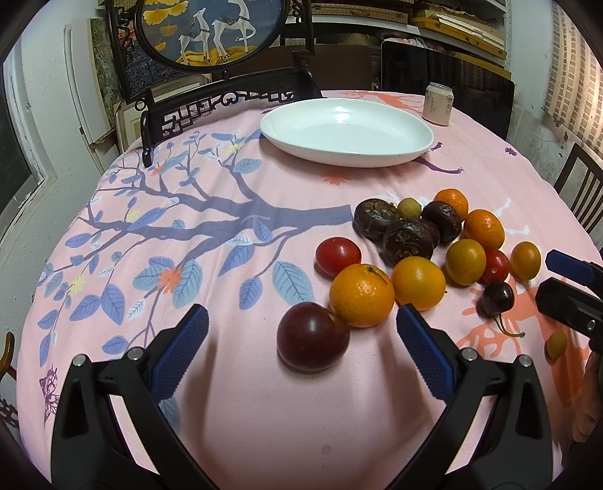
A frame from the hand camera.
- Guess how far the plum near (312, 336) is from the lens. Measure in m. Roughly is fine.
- 0.11 m.
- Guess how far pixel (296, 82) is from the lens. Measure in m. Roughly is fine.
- 0.44 m.
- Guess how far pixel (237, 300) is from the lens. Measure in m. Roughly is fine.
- 0.16 m.
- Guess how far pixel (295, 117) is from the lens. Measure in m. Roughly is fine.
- 0.35 m.
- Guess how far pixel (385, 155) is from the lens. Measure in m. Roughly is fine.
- 0.22 m.
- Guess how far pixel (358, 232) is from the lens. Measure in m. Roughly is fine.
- 0.20 m.
